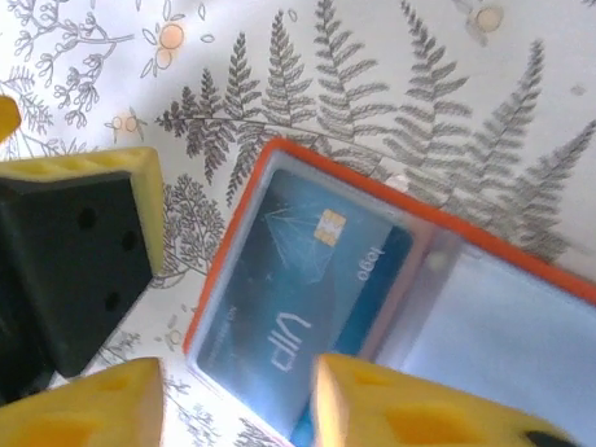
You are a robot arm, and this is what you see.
<question>To bring the flowery table cover near x=439, y=33 to the blue card near x=321, y=259, is the motion to the right or to the left in the image?</question>
<answer>Left</answer>
<question>In this photo, which way must the flowery table cover near x=439, y=33 travel vertically to reach the blue card near x=321, y=259: up or down?</question>
<answer>Down</answer>
